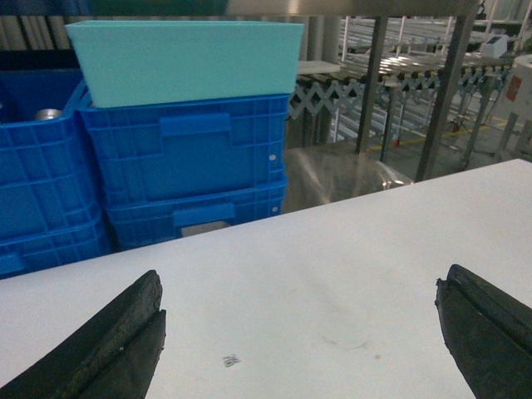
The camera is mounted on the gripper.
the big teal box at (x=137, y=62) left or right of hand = left
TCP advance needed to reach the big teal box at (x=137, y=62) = 15.6 inches
